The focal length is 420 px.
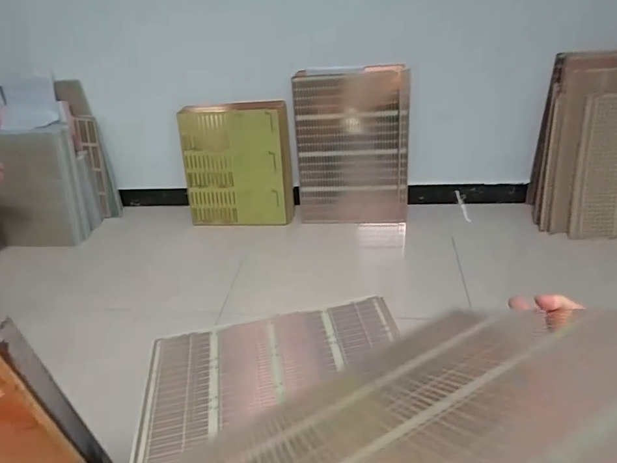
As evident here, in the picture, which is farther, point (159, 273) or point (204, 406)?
point (159, 273)

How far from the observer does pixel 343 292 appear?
6.258 ft

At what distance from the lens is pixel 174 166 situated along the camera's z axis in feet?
8.163

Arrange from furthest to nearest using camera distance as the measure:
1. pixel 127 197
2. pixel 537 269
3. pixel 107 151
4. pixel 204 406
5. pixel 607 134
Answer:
pixel 107 151, pixel 127 197, pixel 537 269, pixel 607 134, pixel 204 406

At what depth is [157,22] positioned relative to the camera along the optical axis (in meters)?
2.086

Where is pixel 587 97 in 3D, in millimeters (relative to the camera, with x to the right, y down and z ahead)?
(903, -433, 1357)

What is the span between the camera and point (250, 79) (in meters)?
2.228

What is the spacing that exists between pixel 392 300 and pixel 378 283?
0.301 ft

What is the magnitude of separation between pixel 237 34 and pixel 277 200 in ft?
3.170

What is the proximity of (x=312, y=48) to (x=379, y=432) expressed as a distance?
2057 millimetres

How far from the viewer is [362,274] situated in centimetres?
185.6

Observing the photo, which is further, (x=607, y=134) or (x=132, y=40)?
(x=132, y=40)

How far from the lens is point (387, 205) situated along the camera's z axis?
1723 millimetres

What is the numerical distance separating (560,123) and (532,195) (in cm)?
34.0

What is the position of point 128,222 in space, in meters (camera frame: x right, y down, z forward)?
(-0.869, -0.046, 2.023)

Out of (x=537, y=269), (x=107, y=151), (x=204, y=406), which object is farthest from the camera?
(x=107, y=151)

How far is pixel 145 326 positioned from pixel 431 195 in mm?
1541

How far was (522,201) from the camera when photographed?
173.2 cm

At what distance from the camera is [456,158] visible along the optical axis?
6.251 feet

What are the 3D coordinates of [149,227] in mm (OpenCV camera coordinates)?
(-780, -21, 2053)

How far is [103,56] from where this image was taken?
209.3 cm

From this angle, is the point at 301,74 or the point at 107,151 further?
the point at 107,151

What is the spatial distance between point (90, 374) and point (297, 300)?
0.995 m
